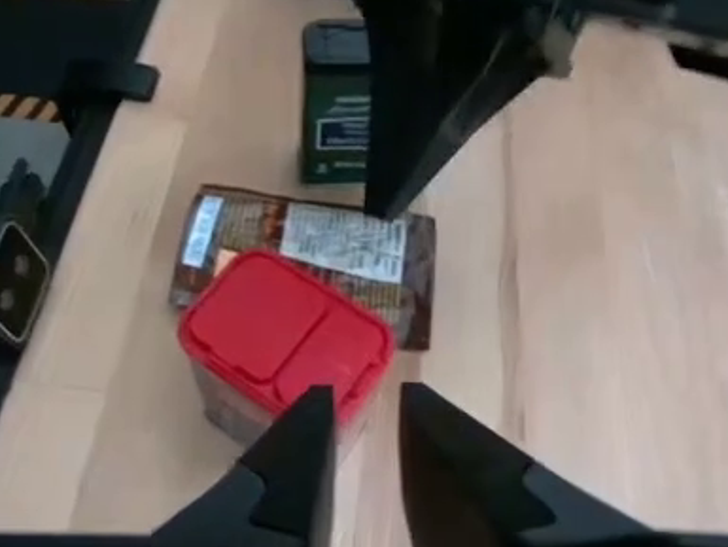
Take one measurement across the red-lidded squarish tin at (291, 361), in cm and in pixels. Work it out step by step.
Physical size ≈ 6.6 cm
Endpoints: (195, 300), (363, 407)
Size in pixels = sqrt((363 - 195)^2 + (407 - 300)^2) = 199 px
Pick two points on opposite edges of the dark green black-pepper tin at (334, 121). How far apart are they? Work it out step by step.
Physical size ≈ 8.2 cm
Endpoints: (333, 183), (338, 20)
Size in pixels = sqrt((338 - 333)^2 + (183 - 20)^2) = 163 px
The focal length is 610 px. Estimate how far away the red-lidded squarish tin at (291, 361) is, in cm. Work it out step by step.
Distance from the camera = focal length * physical size / size in pixels = 610 * 6.6 / 199 = 20.2 cm
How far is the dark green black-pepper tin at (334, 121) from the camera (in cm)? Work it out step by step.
Distance from the camera = focal length * physical size / size in pixels = 610 * 8.2 / 163 = 30.7 cm
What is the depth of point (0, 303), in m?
0.260
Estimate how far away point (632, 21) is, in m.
0.164
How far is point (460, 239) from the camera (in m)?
0.319
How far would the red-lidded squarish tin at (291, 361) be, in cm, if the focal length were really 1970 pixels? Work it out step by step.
Distance from the camera = focal length * physical size / size in pixels = 1970 * 6.6 / 199 = 65.3 cm
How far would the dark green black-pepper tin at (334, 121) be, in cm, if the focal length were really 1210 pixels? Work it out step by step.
Distance from the camera = focal length * physical size / size in pixels = 1210 * 8.2 / 163 = 60.9 cm
